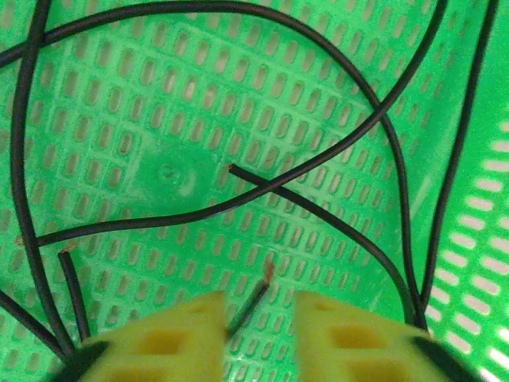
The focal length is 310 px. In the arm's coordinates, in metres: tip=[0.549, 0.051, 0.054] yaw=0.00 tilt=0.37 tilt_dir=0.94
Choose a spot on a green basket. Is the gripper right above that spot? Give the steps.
Green basket: pixel (145, 103)
Spot straight below the gripper: (245, 274)
Gap right in the picture ~ -0.031 m
Gap up in the picture ~ 0.061 m
Picture right, in the arm's axes = (cos(yaw), sin(yaw)) = (cos(0.00), sin(0.00)) = (1.000, 0.000)
Picture up, in the arm's axes = (-sin(yaw), cos(yaw)) = (0.000, 1.000)
Move = gap right * picture right + gap up * picture up = -0.031 * (1.000, 0.000) + 0.061 * (0.000, 1.000) = (-0.031, 0.061) m
New position = tip + move = (0.549, 0.051) + (-0.031, 0.061) = (0.518, 0.112) m
Length of the move = sqrt((-0.031)**2 + 0.061**2) = 0.068 m
Lined up (within 0.02 m)? 0.068 >= 0.02, so no
